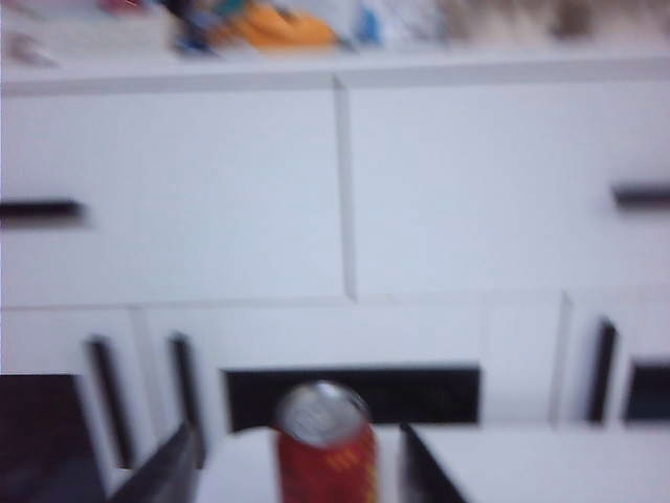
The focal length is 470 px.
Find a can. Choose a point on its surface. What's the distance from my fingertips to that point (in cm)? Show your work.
Where the fingertips would meet: pixel (296, 435), depth ≈ 9.6 cm
Can: pixel (327, 452), depth ≈ 27.1 cm
Ahead = object depth - fingertip depth = 27.1 - 9.6 = 17.5 cm
Right of the fingertips ≈ 0.1 cm
Down from the fingertips ≈ 7.7 cm
Distance = √(ahead² + right² + down²) = √(17.5² + 0.1² + 7.7²) = 19.1 cm
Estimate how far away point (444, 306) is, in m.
0.441
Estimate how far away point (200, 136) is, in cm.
39.3
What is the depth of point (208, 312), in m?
0.447
